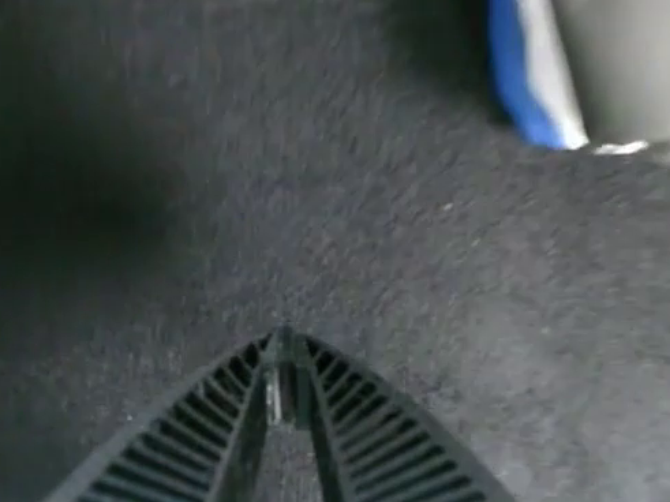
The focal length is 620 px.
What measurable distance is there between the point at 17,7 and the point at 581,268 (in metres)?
0.207

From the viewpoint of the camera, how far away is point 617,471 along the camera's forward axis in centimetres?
20.5

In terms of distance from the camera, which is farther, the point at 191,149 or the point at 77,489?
the point at 191,149

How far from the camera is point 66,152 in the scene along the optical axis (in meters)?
0.205

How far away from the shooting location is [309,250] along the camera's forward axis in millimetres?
205

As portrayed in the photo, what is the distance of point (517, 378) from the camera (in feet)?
0.674

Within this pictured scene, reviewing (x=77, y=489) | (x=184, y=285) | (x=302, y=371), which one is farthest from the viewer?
(x=184, y=285)

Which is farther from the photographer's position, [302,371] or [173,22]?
[173,22]

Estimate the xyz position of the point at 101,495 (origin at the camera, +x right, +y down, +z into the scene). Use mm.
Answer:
(-31, 33, 83)

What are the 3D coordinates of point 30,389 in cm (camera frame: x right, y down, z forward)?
(-10.0, 4.6, 20.1)

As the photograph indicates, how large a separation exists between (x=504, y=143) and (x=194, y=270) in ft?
0.363

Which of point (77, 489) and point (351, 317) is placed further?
point (351, 317)

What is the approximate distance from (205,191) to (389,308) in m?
0.072

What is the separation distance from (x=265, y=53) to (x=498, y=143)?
0.083 meters

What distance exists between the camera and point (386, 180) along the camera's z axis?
0.677 ft

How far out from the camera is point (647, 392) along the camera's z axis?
0.675 ft

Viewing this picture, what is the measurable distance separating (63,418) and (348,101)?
0.140m

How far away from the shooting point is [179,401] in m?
0.103

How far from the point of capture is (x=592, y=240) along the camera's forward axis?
0.207 metres

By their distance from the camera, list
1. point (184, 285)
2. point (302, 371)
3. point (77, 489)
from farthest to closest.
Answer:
1. point (184, 285)
2. point (302, 371)
3. point (77, 489)

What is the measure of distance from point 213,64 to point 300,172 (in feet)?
0.153

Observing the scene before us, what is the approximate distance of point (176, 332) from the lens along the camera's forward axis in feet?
0.667

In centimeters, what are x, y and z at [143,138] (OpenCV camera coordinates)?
(-6.4, -3.8, 20.5)
